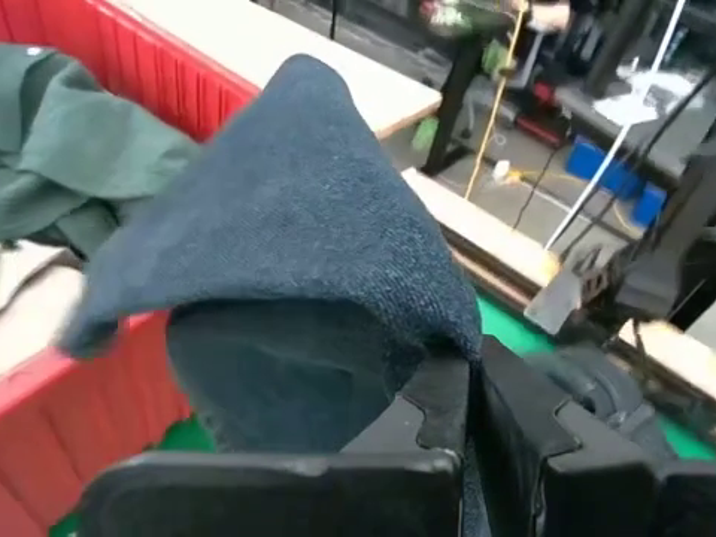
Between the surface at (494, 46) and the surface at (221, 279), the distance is 98.9 inches.
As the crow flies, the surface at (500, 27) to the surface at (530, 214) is 33.7 inches.
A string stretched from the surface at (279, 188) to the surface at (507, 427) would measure 3.2 inches.
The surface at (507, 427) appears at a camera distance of 2.7 inches.
